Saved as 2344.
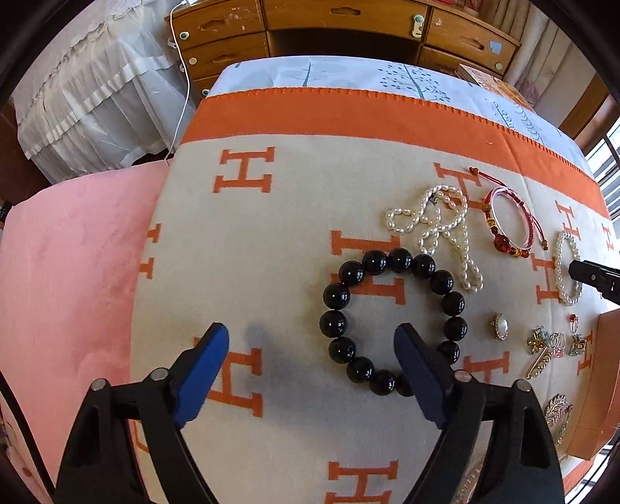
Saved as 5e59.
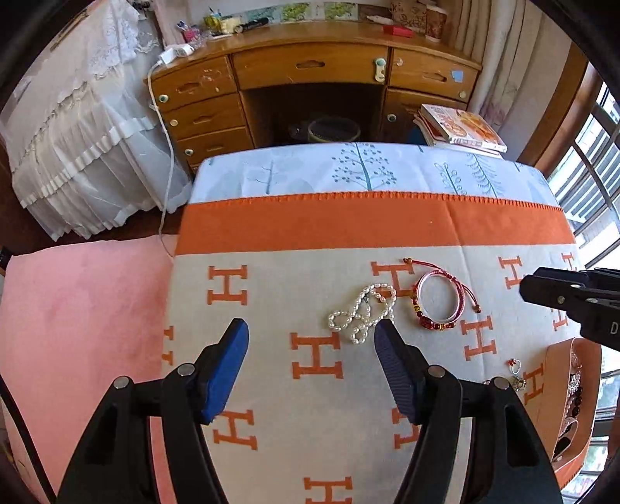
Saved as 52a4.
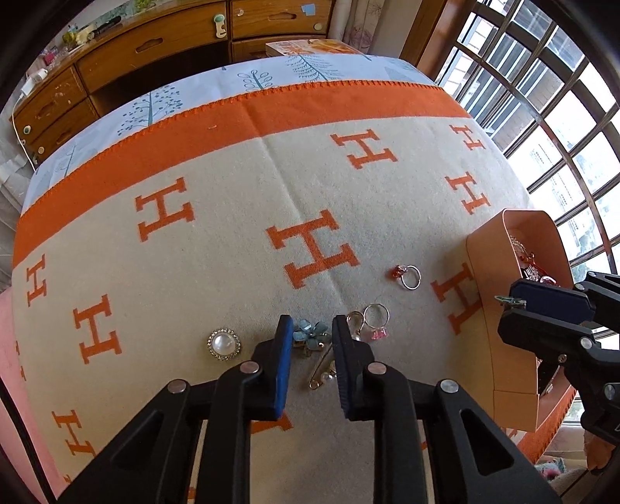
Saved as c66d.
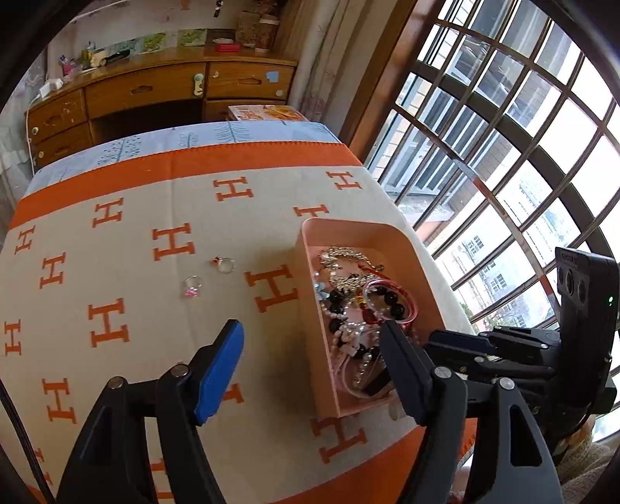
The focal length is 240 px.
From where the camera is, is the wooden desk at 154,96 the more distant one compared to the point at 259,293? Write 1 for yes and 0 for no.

1

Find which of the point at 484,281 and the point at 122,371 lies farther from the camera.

the point at 484,281

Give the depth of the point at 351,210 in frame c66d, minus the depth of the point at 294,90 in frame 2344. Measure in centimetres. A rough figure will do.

13 cm

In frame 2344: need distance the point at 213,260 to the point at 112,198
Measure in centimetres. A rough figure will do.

40 cm

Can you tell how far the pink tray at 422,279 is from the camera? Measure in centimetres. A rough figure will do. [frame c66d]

23 cm

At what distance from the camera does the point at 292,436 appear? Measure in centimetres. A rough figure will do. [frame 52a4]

12 cm

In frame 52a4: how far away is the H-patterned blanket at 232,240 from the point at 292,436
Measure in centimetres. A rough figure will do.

13 cm

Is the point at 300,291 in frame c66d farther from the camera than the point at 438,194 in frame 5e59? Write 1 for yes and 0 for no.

0

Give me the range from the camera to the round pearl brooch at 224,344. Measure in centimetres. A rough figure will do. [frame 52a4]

13 cm

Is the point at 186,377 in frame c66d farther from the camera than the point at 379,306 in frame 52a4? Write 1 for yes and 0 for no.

0

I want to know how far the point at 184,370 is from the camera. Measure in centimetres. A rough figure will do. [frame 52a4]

12 cm

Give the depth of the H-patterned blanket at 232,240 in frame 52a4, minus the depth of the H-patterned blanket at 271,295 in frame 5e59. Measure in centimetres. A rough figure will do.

-9 cm

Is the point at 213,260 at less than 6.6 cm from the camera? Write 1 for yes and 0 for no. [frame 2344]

0

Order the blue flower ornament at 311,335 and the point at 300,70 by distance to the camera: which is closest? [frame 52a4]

the blue flower ornament at 311,335

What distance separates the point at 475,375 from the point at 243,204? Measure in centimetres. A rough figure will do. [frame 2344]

20 cm

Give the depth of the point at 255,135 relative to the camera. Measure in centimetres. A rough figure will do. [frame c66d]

38 cm

